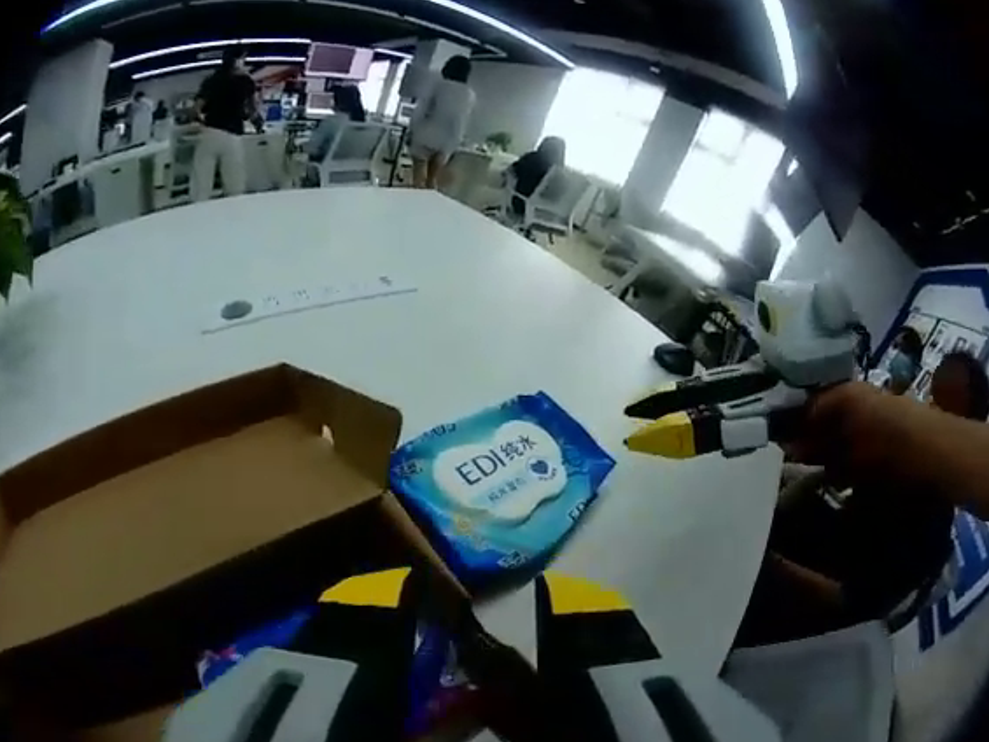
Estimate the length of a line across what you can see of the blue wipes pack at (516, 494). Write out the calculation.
Real size ≈ 11.5 cm
Edge pixels: (462, 421), (555, 546)
Apparent size = sqrt((555 - 462)^2 + (546 - 421)^2) = 156 px
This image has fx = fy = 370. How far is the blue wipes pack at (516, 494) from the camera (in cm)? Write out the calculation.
Distance = focal length * real size / apparent size = 370 * 11.5 / 156 = 27.3 cm
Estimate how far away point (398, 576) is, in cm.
9.7
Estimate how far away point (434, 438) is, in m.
0.264
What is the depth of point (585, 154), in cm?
361.6
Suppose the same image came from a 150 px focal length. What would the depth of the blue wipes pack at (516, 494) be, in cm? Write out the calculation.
Distance = focal length * real size / apparent size = 150 * 11.5 / 156 = 11.1 cm
